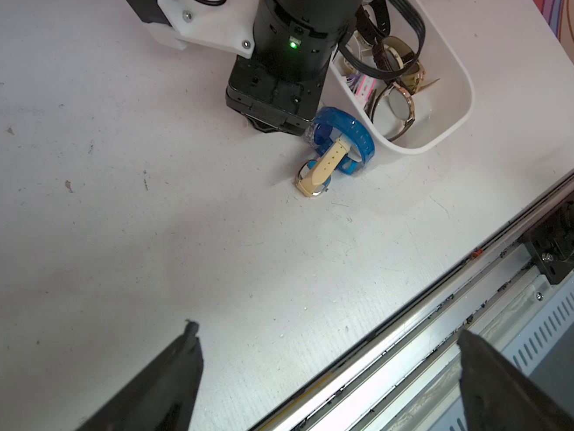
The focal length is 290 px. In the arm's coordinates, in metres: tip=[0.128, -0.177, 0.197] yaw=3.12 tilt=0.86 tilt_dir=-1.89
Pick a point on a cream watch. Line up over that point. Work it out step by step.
Cream watch: pixel (321, 175)
Going straight down, the gripper lands at: (257, 317)
Error right in the picture ≈ 0.042 m
Error up in the picture ≈ 0.113 m
Picture right, in the arm's axes = (cos(yaw), sin(yaw)) = (cos(3.12), sin(3.12)) = (-1.000, 0.022)
Picture up, in the arm's axes = (-sin(yaw), cos(yaw)) = (-0.022, -1.000)
Move = error right × picture right + error up × picture up = 0.042 × (-1.000, 0.022) + 0.113 × (-0.022, -1.000) = (-0.044, -0.112) m
Goal = tip + move = (0.128, -0.177) + (-0.044, -0.112) = (0.084, -0.289) m
Distance to move = √((-0.044)² + (-0.112)²) = 0.120 m
Lined up to begin with (within 0.02 m)? 0.120 ≥ 0.02, so no
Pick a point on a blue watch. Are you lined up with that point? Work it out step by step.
Blue watch: pixel (358, 136)
Going straight down, the gripper lands at: (257, 317)
Error right in the picture ≈ 0.076 m
Error up in the picture ≈ 0.152 m
Picture right, in the arm's axes = (cos(yaw), sin(yaw)) = (cos(3.12), sin(3.12)) = (-1.000, 0.022)
Picture up, in the arm's axes = (-sin(yaw), cos(yaw)) = (-0.022, -1.000)
Move = error right × picture right + error up × picture up = 0.076 × (-1.000, 0.022) + 0.152 × (-0.022, -1.000) = (-0.079, -0.150) m
Goal = tip + move = (0.128, -0.177) + (-0.079, -0.150) = (0.049, -0.327) m
Distance to move = √((-0.079)² + (-0.150)²) = 0.170 m
Lined up (within 0.02 m)? 0.170 ≥ 0.02, so no
